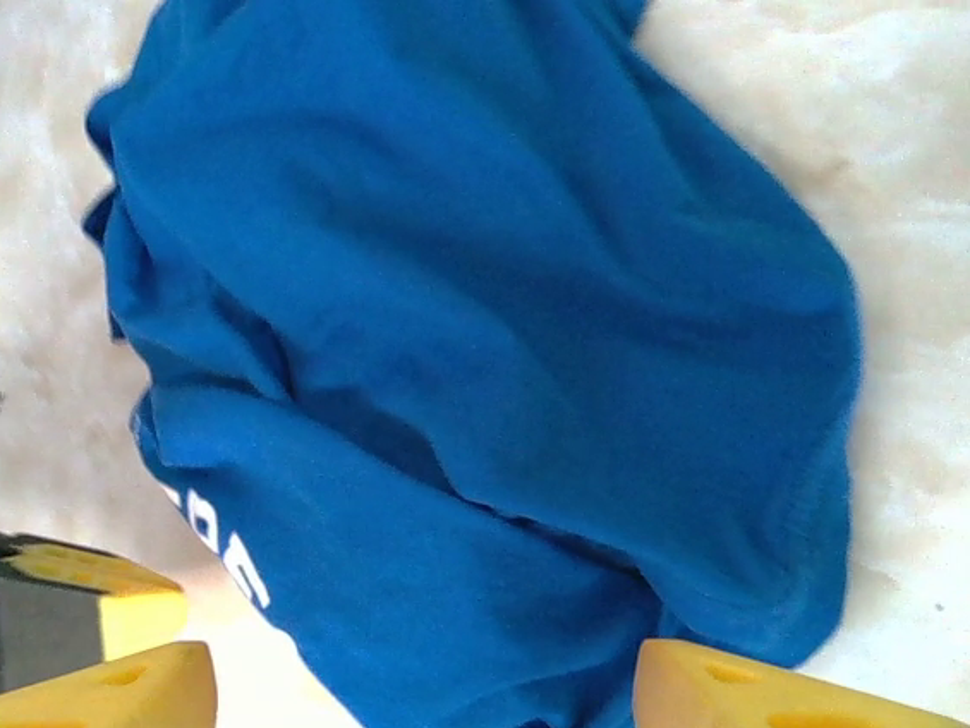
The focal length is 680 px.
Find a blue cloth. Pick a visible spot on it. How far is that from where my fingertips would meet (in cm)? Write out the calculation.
Where the fingertips would meet: at (425, 674), depth ~ 9.3 cm
Blue cloth: at (498, 347), depth ~ 19.3 cm
Ahead = object depth - fingertip depth = 19.3 - 9.3 = 10.0 cm
Right of the fingertips ~ 2.2 cm
Down from the fingertips ~ -5.6 cm
Straight-line distance = sqrt(ahead**2 + right**2 + down**2) = sqrt(10.0**2 + 2.2**2 + (-5.6)**2) = 11.7 cm
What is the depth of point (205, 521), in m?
0.26
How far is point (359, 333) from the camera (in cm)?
21.1
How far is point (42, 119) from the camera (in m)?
0.46
